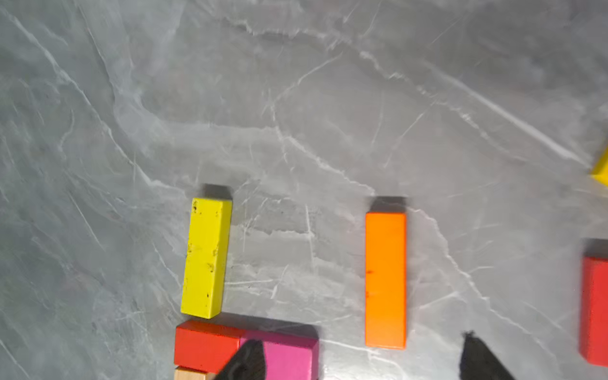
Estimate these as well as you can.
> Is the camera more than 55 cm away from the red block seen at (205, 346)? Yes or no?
no
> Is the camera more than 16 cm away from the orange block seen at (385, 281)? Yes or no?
yes
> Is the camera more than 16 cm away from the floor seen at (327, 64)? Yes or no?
yes
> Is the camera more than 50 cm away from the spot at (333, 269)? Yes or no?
no
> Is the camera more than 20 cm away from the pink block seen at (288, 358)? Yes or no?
yes
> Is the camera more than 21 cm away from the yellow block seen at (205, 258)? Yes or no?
yes
